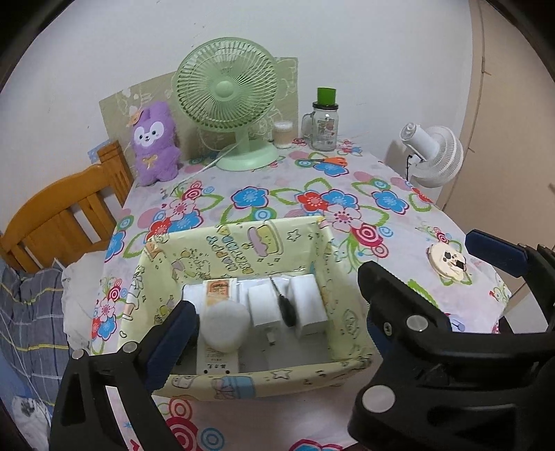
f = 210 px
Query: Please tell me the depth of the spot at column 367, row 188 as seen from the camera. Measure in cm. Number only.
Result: 42.9
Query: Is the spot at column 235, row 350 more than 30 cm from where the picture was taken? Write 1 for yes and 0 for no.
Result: 0
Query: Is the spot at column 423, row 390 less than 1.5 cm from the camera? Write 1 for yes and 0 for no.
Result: 0
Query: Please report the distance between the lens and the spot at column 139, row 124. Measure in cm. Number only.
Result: 40.7
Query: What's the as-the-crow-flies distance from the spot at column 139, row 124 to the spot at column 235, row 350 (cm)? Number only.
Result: 57.2
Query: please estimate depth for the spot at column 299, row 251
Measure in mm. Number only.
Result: 240
